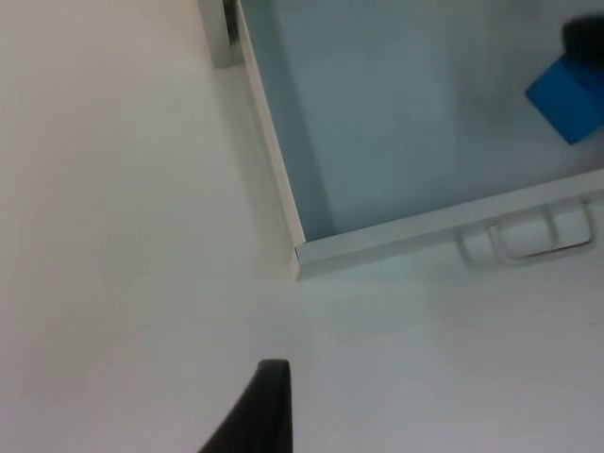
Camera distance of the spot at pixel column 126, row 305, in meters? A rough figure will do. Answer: Along the camera's viewing axis, the spot at pixel column 126, row 305 is 0.37 meters out.
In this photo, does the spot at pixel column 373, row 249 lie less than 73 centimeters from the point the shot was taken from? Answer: Yes.
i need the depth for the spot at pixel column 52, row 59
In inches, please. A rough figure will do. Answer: The spot at pixel column 52, row 59 sits 17 inches from the camera.
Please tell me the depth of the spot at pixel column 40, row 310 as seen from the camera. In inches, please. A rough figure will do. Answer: The distance between the lens and the spot at pixel column 40, row 310 is 14 inches.
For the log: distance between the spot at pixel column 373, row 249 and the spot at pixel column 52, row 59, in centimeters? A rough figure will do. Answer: The 3D distance between the spot at pixel column 373, row 249 and the spot at pixel column 52, row 59 comes to 27 centimeters.
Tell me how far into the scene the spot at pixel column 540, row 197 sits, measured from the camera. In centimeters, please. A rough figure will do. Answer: The depth of the spot at pixel column 540, row 197 is 33 centimeters.
